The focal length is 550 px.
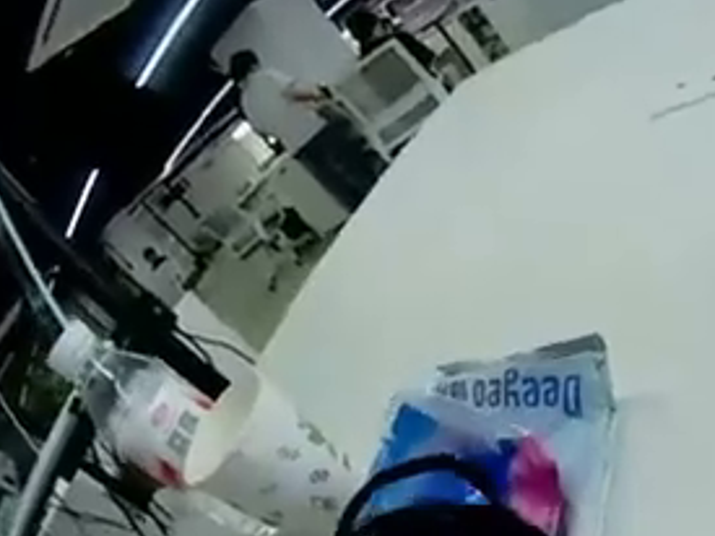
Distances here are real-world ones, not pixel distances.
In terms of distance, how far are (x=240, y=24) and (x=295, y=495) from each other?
5.50 m

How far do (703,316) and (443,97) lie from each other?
2809 mm

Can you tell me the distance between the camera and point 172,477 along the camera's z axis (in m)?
0.29

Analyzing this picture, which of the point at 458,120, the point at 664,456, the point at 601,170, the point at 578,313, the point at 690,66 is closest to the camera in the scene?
the point at 664,456

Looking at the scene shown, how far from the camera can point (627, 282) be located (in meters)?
0.24

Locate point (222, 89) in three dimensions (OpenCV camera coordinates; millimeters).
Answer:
(-1471, -1845, 5383)

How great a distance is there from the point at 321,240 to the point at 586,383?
14.672 ft

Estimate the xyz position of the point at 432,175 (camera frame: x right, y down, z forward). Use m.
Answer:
(0.086, -0.112, 0.655)

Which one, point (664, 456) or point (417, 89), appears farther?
point (417, 89)

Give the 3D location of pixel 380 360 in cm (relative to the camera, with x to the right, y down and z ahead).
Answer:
(1.6, 6.3, 37.7)

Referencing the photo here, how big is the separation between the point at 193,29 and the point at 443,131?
5294 millimetres

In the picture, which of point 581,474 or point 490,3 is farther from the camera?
point 490,3

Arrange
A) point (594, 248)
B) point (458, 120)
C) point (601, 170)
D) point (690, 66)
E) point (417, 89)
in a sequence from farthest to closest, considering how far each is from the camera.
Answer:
point (417, 89) > point (458, 120) > point (690, 66) > point (601, 170) > point (594, 248)

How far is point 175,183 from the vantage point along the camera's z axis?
538.8 centimetres

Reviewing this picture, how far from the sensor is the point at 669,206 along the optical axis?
265 mm

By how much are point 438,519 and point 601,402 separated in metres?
0.08

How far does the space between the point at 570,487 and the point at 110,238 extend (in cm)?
604.8

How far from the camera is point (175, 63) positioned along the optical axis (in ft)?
17.26

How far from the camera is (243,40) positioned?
5.03m

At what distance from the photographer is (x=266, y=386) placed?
0.26m

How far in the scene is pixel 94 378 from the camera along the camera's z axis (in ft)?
0.95

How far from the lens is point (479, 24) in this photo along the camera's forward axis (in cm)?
530.4

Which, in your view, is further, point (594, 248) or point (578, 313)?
point (594, 248)
